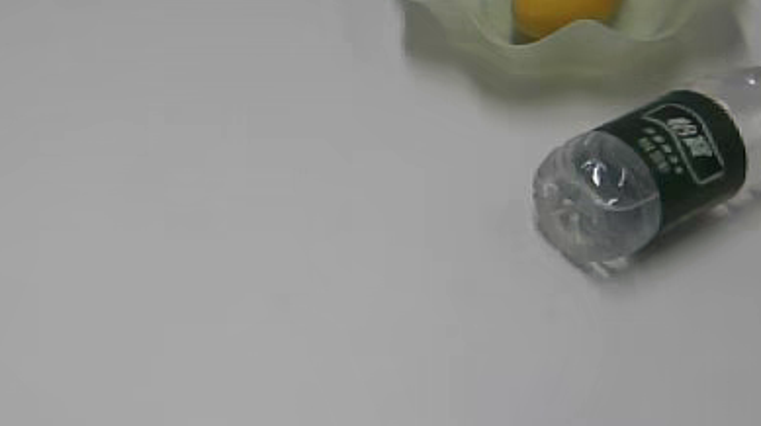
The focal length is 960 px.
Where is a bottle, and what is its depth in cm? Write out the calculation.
Location: (705, 147)
Edges: (667, 94), (720, 201)
Size in pixels = sqrt((720 - 667)^2 + (201 - 94)^2) = 119 px
Physical size ≈ 5.4 cm
Depth = focal length * physical size / size in pixels = 960 * 5.4 / 119 = 43.6 cm
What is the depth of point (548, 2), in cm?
53.3
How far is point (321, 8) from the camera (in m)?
0.608
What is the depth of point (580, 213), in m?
0.431
